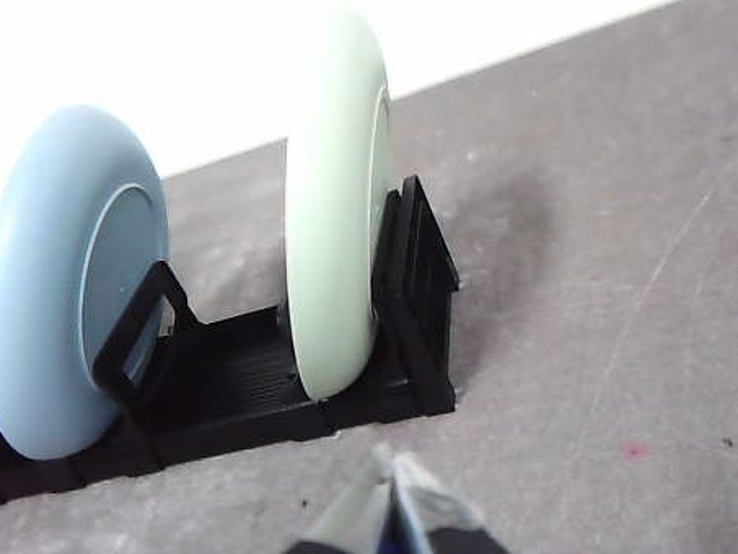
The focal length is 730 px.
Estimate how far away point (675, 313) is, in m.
0.369
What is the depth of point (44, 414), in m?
0.364
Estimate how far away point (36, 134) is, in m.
0.345
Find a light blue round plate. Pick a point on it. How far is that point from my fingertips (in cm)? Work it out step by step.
Where the fingertips would meet: at (393, 472), depth ≈ 13.4 cm
Light blue round plate: at (79, 227), depth ≈ 35.3 cm
Forward = object depth − fingertip depth = 35.3 − 13.4 = 21.9 cm
Right of the fingertips ≈ -15.1 cm
Down from the fingertips ≈ -7.5 cm
Distance = √(forward² + right² + down²) = √(21.9² + (-15.1)² + (-7.5)²) = 27.6 cm
